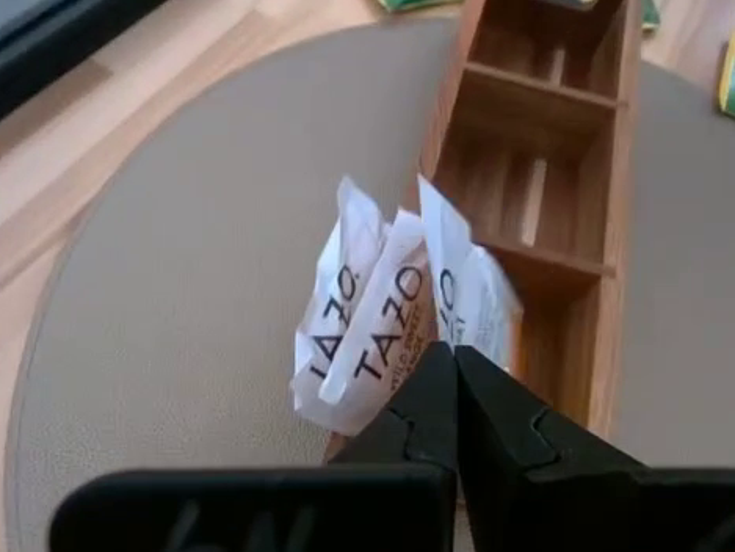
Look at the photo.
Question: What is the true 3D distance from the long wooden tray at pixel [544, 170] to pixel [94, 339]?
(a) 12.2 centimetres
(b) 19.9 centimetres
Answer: b

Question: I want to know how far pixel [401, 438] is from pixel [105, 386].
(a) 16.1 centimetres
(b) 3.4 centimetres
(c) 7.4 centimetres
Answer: a

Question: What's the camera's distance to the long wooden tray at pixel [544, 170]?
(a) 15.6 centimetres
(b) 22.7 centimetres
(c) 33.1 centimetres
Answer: b

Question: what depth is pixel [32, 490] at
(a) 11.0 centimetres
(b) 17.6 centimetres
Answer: b

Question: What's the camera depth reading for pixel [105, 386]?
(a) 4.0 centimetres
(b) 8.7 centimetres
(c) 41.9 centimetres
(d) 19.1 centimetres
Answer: d

